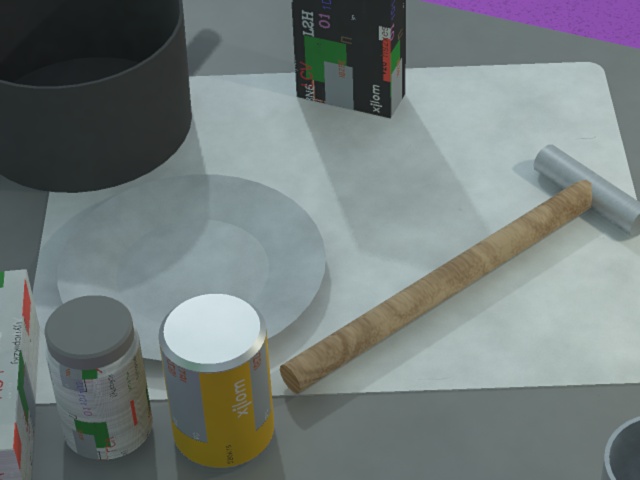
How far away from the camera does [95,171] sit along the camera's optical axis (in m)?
1.312

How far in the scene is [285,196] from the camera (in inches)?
50.85

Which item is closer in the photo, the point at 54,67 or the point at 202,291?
the point at 202,291

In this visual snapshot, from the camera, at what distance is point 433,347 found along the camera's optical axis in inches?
46.44

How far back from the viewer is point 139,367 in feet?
3.518

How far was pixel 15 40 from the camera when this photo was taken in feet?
4.649

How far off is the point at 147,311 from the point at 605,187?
38.9 cm

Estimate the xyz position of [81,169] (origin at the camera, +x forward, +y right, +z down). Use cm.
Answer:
(130.8, -20.3, -6.0)

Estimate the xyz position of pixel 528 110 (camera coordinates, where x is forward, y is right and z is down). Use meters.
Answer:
(1.388, 0.188, -0.117)

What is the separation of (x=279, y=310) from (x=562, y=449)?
245mm

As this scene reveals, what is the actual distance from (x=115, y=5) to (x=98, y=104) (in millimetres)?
187

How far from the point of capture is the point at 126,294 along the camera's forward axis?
1.227 m

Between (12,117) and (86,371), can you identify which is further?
(12,117)

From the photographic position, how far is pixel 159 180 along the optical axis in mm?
1312

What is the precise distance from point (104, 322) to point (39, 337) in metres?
0.164

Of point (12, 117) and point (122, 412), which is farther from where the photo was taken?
point (12, 117)

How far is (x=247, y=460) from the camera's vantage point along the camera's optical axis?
1.097 m
